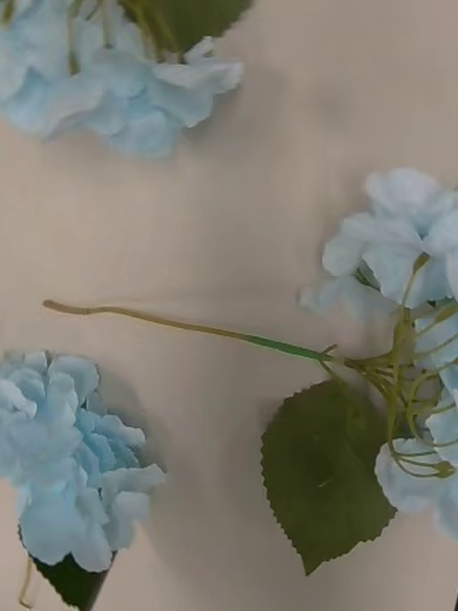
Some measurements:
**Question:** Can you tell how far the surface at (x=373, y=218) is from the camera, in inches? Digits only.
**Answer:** 9.8

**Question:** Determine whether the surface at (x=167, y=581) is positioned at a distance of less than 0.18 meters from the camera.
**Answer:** no

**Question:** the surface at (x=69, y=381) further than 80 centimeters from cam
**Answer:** no

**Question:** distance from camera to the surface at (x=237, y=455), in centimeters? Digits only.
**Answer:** 34.7

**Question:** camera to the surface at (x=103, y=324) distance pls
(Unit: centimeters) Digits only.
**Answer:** 35.8

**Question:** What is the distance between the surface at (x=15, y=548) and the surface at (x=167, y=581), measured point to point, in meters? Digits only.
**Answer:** 0.158

